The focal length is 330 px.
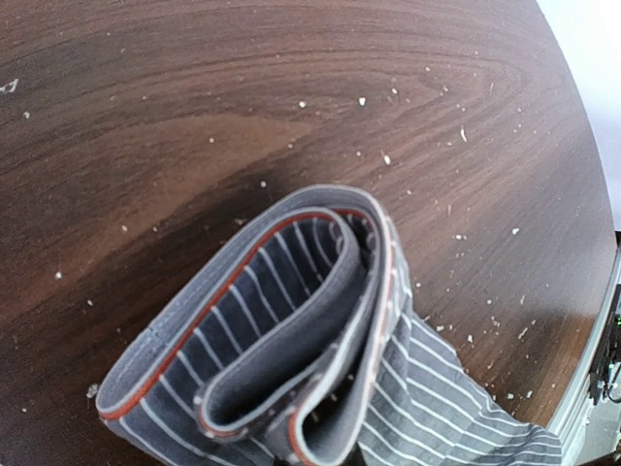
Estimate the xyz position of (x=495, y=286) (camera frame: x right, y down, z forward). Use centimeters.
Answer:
(9.5, 2.4, 15.8)

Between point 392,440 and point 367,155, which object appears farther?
point 367,155

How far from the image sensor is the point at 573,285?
0.760 ft

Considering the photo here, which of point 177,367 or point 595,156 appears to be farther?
point 595,156

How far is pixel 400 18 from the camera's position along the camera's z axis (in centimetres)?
14.1

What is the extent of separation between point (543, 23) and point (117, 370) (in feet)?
1.787

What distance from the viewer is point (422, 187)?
0.438 feet

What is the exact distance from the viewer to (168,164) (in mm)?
85

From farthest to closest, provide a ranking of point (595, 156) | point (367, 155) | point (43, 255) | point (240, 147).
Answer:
point (595, 156) → point (367, 155) → point (240, 147) → point (43, 255)

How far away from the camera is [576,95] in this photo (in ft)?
1.059

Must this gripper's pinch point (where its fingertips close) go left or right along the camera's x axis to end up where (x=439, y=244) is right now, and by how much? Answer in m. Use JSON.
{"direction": "right", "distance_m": 0.051}

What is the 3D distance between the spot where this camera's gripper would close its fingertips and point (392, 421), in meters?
0.025

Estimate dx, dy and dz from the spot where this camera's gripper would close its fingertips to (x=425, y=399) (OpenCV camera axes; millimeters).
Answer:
(38, 5, 13)

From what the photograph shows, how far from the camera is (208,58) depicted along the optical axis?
3.60 inches

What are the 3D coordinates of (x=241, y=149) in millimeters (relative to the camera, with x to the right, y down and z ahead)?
(-24, -29, 96)

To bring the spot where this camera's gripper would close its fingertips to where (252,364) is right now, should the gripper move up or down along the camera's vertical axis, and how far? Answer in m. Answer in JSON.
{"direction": "up", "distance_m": 0.024}

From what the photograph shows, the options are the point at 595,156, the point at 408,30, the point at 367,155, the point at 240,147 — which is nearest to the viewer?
the point at 240,147

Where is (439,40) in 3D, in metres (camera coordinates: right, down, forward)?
(0.069, -0.117, 0.156)

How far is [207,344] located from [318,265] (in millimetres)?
37

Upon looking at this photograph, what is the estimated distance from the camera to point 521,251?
6.97 inches

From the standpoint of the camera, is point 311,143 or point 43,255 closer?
point 43,255

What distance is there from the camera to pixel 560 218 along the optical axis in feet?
0.724

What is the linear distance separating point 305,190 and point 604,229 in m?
0.452

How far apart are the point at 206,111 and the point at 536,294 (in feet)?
0.716

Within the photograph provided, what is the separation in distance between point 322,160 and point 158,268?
2.51 inches

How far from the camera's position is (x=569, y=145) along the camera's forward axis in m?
0.260

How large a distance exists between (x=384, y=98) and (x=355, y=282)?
0.087m
